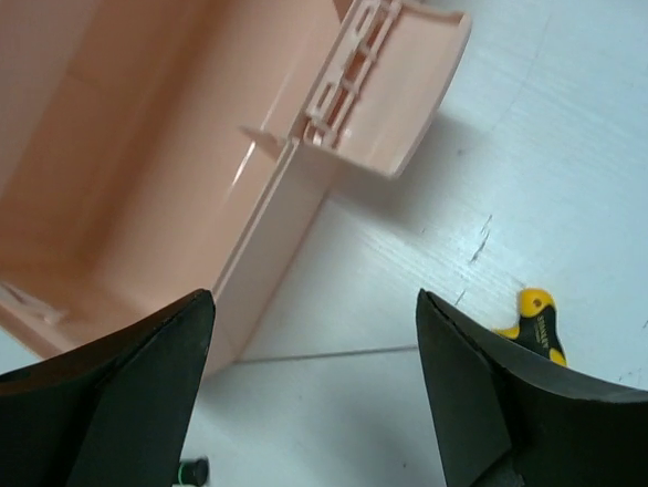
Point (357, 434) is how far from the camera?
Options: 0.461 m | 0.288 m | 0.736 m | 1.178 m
0.288 m
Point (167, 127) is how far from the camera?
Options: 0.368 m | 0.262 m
0.368 m
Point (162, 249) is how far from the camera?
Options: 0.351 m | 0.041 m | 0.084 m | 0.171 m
0.351 m
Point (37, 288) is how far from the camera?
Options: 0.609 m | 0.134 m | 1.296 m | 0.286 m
0.286 m
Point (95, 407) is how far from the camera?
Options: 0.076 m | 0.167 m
0.076 m
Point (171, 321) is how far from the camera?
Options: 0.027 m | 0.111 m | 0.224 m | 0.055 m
0.111 m
